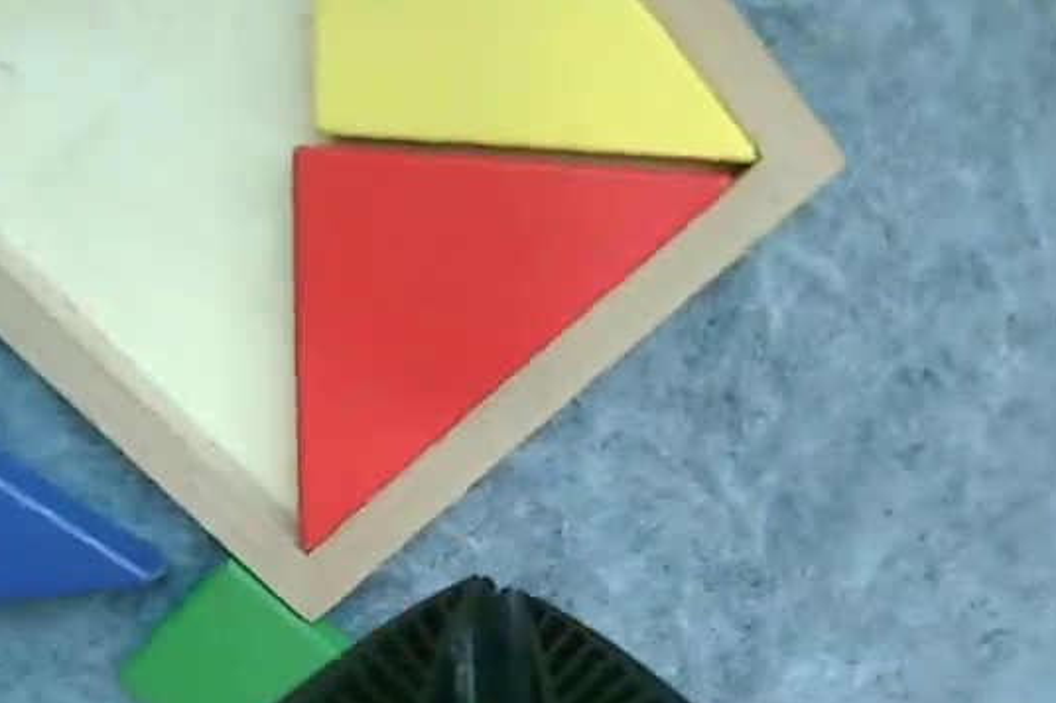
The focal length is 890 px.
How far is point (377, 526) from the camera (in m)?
0.16
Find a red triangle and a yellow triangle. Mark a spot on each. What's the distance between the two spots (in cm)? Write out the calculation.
Red triangle: at (448, 262), depth ~ 14.4 cm
Yellow triangle: at (497, 56), depth ~ 13.5 cm
Offset in the image plane ~ 3.1 cm
Depth offset = 14.4 - 13.5 = 0.9 cm
Straight-line distance = sqrt(offset in the image plane**2 + depth offset**2) = sqrt(3.1**2 + 0.9**2) = 3.2 cm
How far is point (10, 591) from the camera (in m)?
0.16
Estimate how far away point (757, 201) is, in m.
0.14
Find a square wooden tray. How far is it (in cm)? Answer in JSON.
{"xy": [103, 123], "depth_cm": 14.6}
